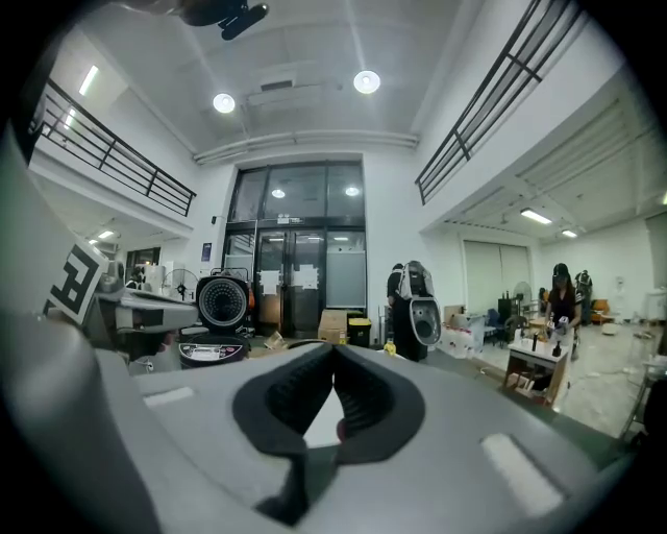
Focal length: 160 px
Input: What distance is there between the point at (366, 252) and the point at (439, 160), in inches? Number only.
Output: 95.1
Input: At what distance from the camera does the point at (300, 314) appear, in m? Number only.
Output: 3.311
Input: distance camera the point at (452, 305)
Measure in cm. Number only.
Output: 296.5
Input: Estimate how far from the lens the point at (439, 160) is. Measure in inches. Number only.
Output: 91.5
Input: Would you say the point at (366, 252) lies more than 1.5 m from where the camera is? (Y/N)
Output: Y
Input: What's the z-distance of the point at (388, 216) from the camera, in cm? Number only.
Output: 320.8
